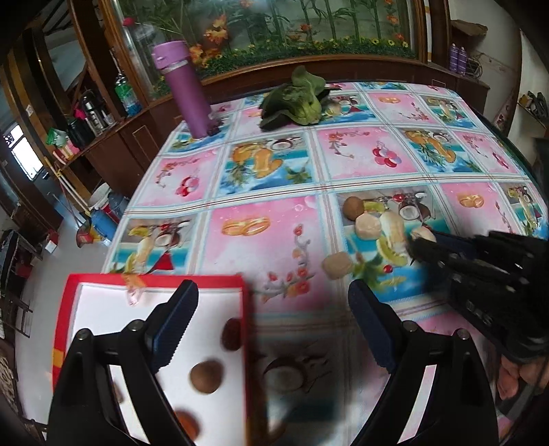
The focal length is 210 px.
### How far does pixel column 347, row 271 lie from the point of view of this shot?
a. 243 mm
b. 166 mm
b.

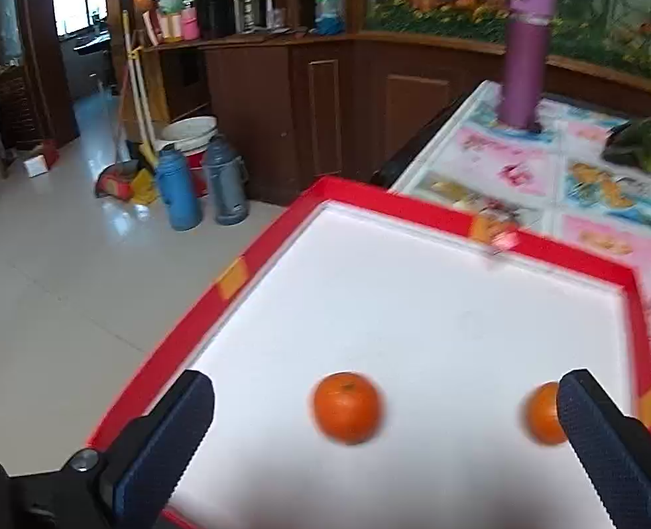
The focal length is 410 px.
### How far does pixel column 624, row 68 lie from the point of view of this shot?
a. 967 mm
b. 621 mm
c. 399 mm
a.

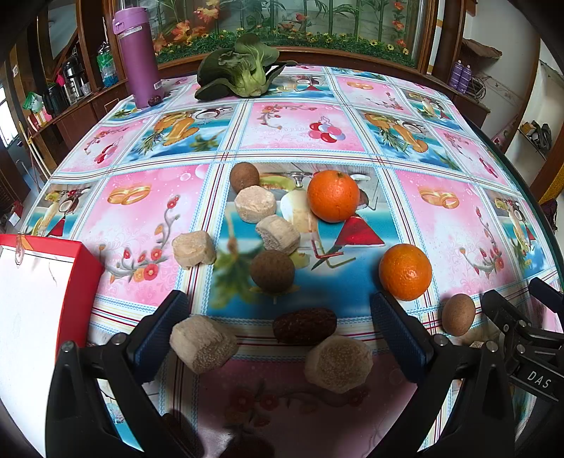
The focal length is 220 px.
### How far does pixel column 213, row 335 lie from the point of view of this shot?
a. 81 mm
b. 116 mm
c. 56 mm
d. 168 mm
a.

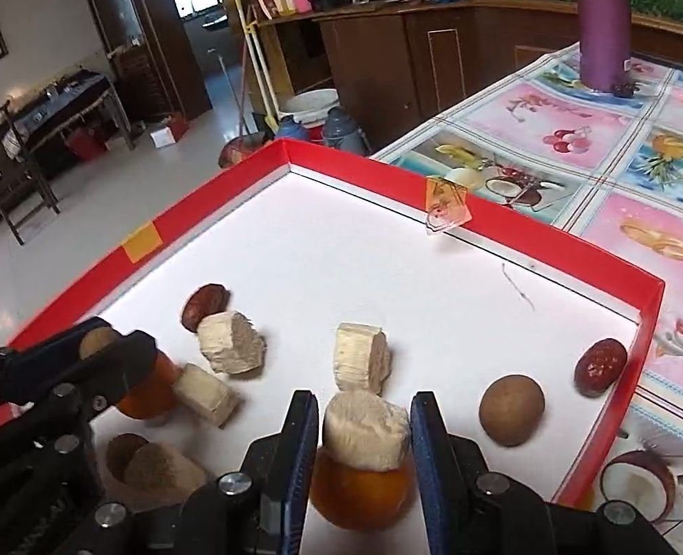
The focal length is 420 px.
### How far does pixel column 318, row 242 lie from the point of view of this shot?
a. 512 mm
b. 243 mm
b.

